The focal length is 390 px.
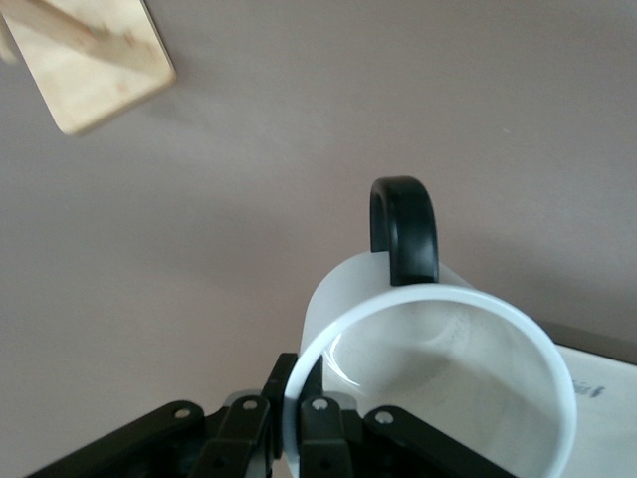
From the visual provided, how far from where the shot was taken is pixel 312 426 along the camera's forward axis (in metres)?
0.106

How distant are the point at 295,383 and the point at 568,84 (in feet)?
1.437

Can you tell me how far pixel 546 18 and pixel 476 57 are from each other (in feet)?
0.253

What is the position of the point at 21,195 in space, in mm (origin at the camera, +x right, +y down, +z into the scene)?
(-385, -61, 490)

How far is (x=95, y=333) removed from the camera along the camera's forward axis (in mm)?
504

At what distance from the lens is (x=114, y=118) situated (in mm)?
462

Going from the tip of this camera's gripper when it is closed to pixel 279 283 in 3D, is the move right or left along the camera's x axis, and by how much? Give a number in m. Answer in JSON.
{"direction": "left", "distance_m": 0.041}

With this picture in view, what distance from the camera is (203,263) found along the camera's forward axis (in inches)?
18.66

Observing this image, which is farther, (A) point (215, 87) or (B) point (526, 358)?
(A) point (215, 87)

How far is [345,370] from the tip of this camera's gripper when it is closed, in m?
0.055

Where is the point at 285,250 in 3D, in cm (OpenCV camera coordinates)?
(-4.3, 0.9, 46.0)

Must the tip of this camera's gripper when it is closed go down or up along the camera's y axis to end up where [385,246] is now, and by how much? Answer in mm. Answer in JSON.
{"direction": "up", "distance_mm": 61}

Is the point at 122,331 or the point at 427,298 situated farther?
the point at 122,331

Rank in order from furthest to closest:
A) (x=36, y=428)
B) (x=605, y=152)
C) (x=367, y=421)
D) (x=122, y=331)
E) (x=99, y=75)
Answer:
(x=36, y=428)
(x=122, y=331)
(x=99, y=75)
(x=605, y=152)
(x=367, y=421)

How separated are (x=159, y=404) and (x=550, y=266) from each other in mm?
512

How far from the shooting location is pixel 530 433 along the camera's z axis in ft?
0.483

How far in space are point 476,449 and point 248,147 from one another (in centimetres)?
37.9

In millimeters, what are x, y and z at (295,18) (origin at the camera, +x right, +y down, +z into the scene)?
(-29, -249, 424)

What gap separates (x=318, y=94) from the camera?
1.416 feet

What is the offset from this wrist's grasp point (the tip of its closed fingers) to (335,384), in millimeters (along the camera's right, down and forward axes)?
(18, 14, 44)

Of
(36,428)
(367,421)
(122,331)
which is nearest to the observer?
(367,421)

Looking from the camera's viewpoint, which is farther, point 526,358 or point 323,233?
point 323,233

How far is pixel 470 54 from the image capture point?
40.8 cm

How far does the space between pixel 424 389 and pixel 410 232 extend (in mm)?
111

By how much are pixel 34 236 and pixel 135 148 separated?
0.184 meters

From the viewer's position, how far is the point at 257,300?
18.59 inches

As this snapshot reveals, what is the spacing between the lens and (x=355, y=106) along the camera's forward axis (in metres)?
0.429
